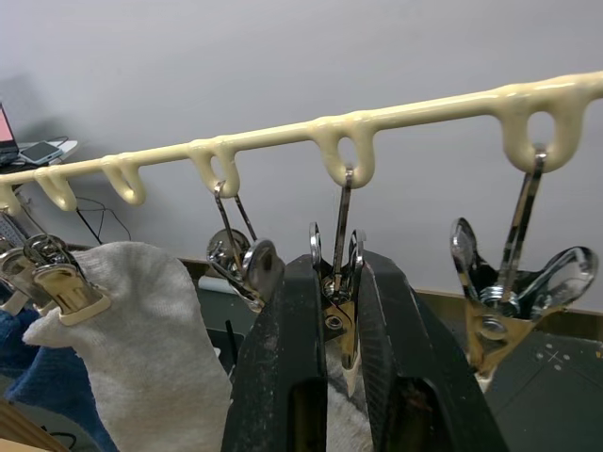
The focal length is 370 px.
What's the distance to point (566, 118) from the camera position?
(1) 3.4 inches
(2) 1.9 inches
1
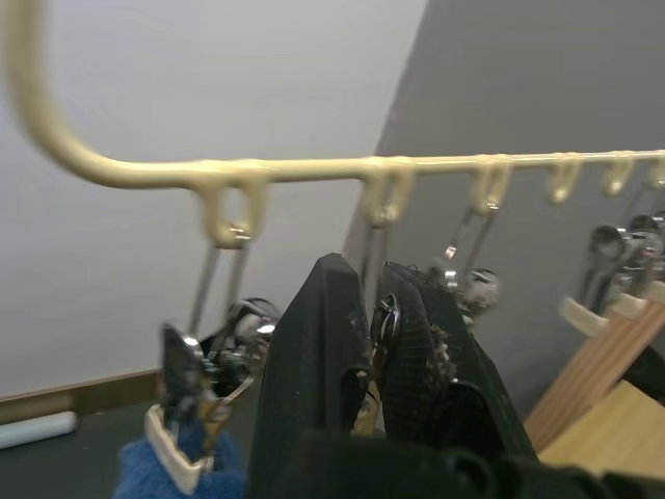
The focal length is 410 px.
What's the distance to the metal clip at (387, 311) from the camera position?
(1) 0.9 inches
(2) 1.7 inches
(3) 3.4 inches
3
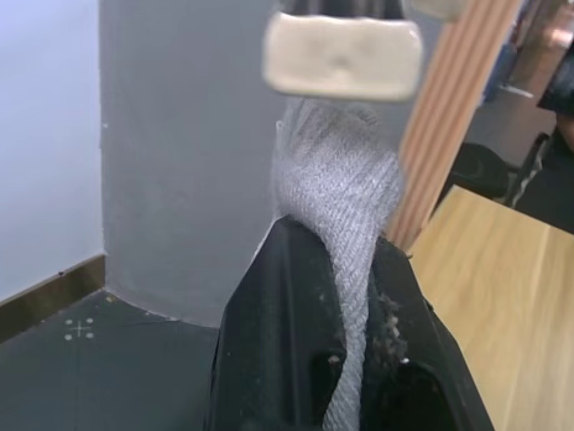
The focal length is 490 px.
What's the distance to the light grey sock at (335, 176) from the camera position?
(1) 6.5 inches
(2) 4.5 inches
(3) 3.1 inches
3
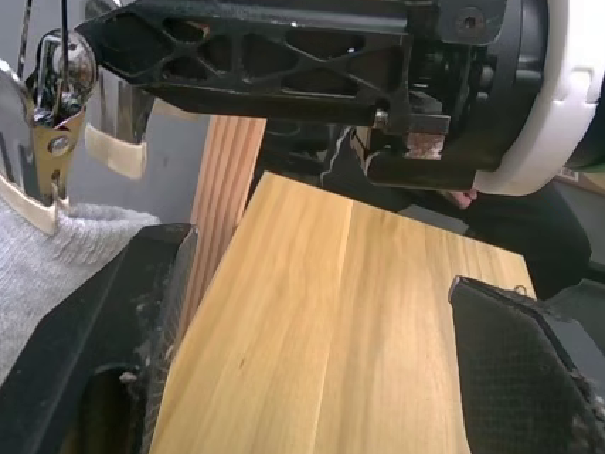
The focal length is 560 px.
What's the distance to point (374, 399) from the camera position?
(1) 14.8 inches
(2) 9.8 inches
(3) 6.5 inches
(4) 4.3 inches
1
